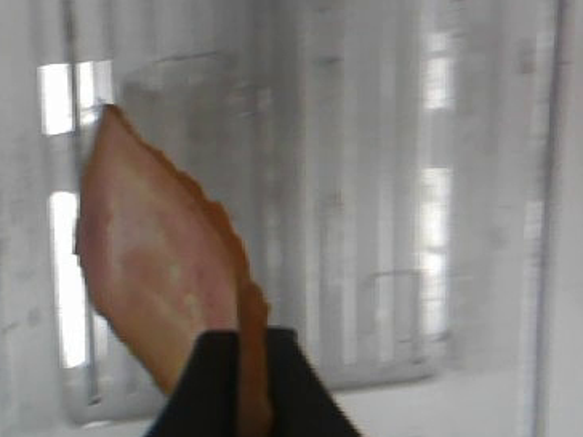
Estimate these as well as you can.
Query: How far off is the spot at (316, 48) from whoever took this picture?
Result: around 223 mm
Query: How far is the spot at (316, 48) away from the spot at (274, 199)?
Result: around 45 mm
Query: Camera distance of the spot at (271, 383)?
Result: around 100 mm
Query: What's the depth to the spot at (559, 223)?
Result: around 250 mm
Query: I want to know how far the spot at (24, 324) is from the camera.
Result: around 228 mm
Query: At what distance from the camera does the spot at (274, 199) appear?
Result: around 232 mm
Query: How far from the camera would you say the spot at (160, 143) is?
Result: around 222 mm
